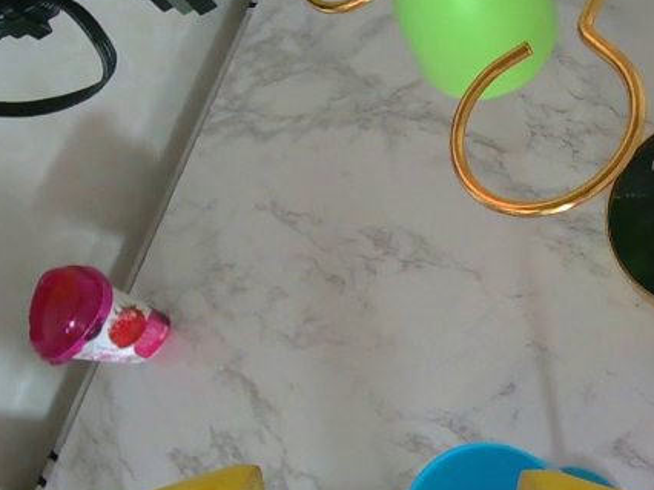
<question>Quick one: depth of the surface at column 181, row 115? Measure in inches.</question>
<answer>It's about 32.7 inches away.</answer>
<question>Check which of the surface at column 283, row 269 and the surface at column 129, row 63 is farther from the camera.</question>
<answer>That's the surface at column 129, row 63.</answer>
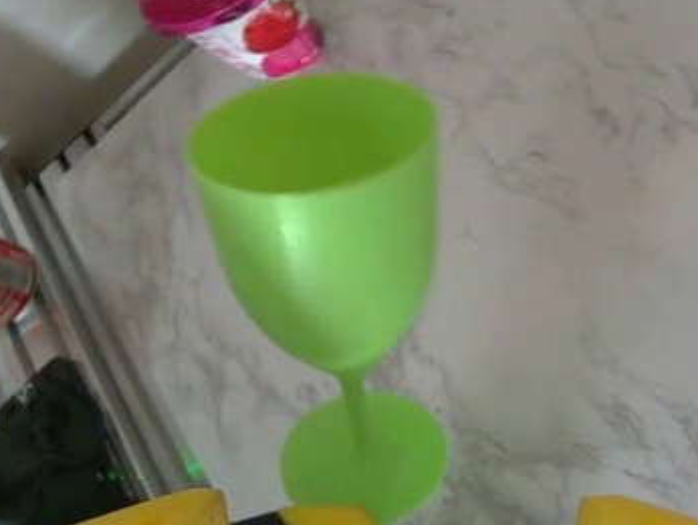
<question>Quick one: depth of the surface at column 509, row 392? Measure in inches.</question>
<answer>It's about 16.8 inches away.</answer>
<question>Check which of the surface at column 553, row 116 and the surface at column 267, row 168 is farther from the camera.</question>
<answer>That's the surface at column 553, row 116.</answer>
